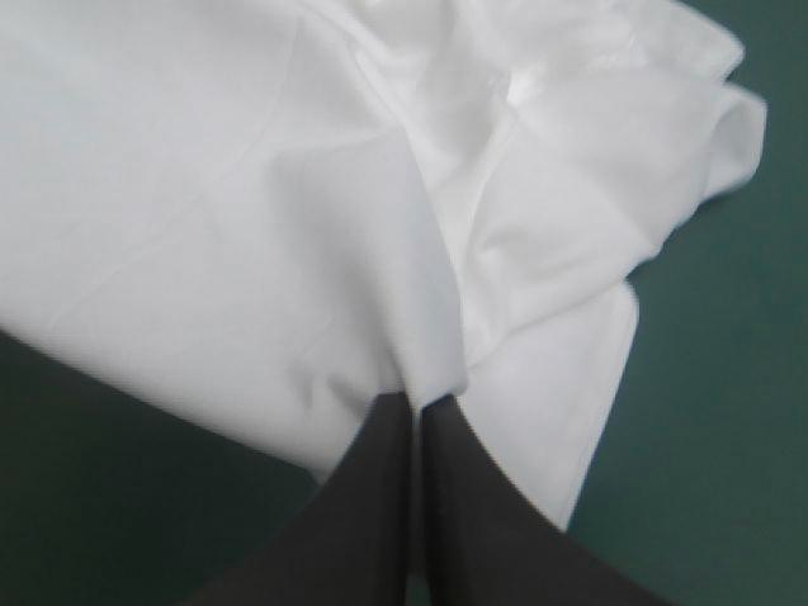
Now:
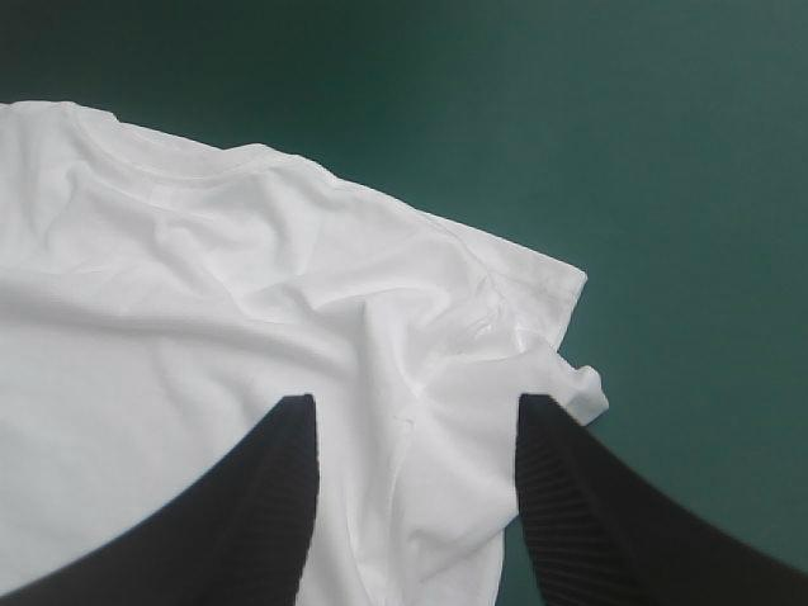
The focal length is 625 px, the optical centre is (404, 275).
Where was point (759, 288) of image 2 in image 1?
out of view
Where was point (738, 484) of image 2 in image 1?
out of view
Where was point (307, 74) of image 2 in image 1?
out of view
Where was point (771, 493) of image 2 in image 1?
out of view
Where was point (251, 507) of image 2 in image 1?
on the gripper
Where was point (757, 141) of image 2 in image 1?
out of view
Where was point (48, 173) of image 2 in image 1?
out of view
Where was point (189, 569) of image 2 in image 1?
on the gripper
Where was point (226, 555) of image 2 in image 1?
on the gripper
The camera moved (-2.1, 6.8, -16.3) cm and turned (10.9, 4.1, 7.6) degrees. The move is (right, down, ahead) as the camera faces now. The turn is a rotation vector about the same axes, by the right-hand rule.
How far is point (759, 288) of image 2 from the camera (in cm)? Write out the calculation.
Match in image 1: out of view, so can't triangulate
Depth ≈ 37.5 cm
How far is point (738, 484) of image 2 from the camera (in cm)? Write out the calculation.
Match in image 1: out of view, so can't triangulate
Depth ≈ 33.1 cm
